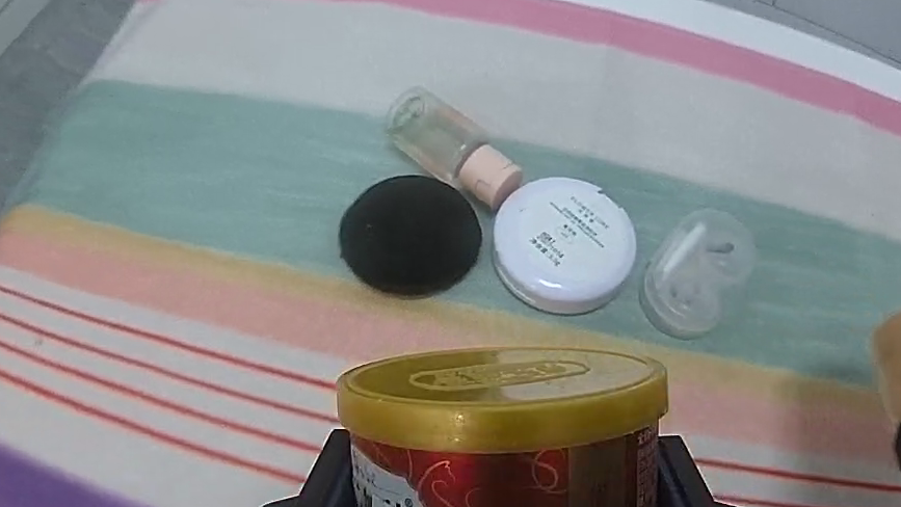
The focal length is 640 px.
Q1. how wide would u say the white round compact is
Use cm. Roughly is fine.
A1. approx. 6 centimeters

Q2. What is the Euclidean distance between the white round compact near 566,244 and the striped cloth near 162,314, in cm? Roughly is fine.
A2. approx. 16 centimeters

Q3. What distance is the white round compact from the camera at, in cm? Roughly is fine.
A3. approx. 24 centimeters

